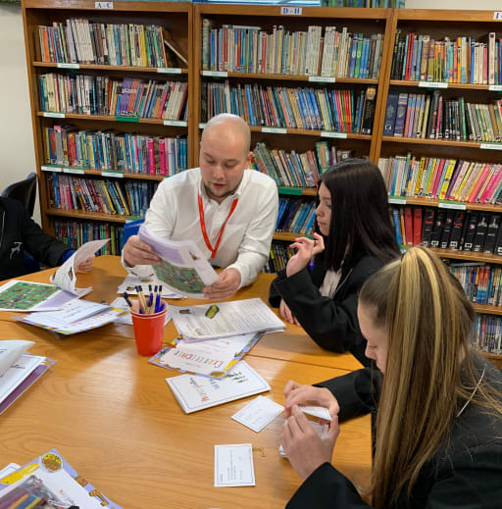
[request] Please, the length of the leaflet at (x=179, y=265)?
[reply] 24 cm.
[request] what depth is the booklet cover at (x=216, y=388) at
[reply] 163 cm.
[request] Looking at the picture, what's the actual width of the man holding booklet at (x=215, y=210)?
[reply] 44 cm.
